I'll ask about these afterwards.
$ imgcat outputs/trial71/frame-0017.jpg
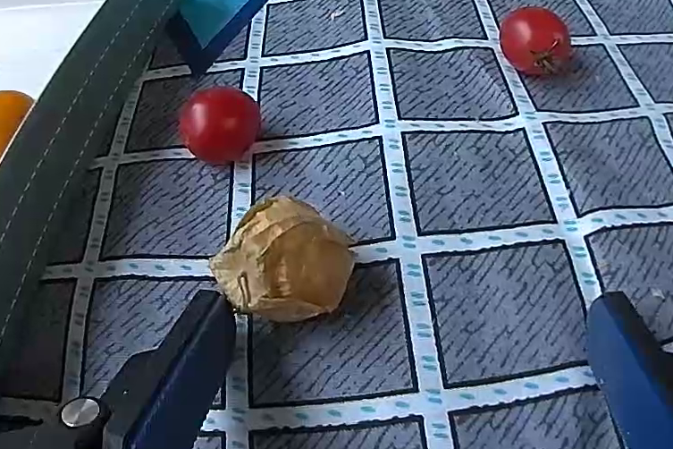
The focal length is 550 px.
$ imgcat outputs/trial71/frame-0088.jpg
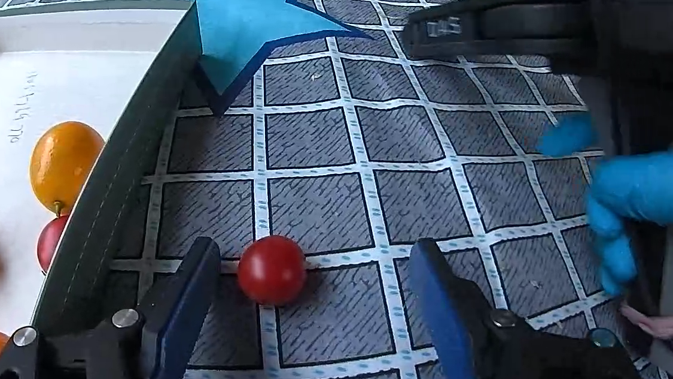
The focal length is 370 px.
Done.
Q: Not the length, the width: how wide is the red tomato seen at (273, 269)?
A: Around 22 millimetres across.
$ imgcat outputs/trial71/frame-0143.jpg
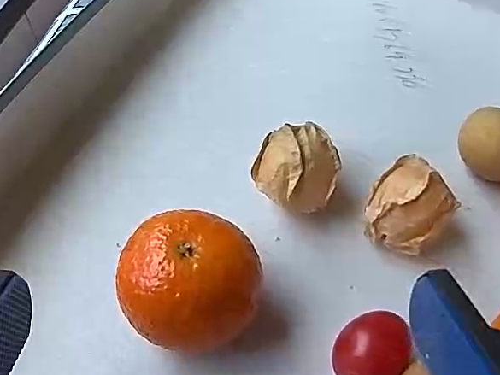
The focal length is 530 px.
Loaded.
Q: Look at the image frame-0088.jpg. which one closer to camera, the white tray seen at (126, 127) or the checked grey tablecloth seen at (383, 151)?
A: Pretty sure it's the white tray.
